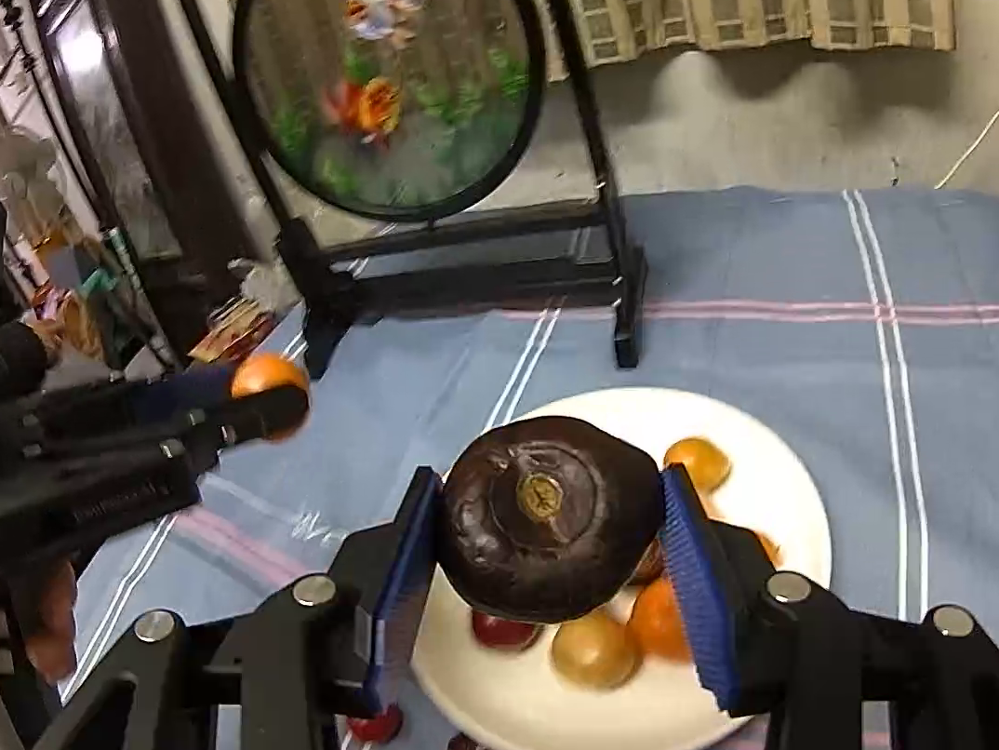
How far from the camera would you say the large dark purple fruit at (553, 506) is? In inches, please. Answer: Roughly 4.2in from the viewpoint.
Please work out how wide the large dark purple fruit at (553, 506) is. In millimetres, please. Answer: That'd be about 43mm.
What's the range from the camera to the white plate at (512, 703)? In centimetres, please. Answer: About 26.8cm from the camera.
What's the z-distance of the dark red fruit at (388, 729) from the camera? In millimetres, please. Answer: That's 264mm.
